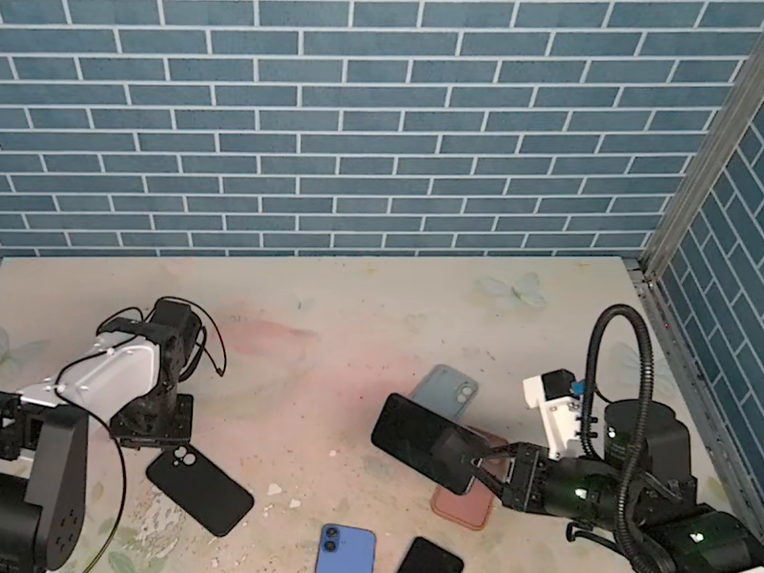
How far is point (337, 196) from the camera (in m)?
1.161
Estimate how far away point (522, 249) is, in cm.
125.7
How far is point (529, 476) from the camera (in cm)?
67.0
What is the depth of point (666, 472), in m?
0.588
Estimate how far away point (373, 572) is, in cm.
88.9
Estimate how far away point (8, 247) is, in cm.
125.1
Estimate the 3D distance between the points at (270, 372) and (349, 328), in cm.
15.3
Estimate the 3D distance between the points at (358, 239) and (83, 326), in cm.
49.0
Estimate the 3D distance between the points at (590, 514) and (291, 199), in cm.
69.6
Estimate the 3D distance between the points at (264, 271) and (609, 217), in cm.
60.0
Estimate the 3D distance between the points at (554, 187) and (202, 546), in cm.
78.5
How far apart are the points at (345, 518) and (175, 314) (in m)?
0.360
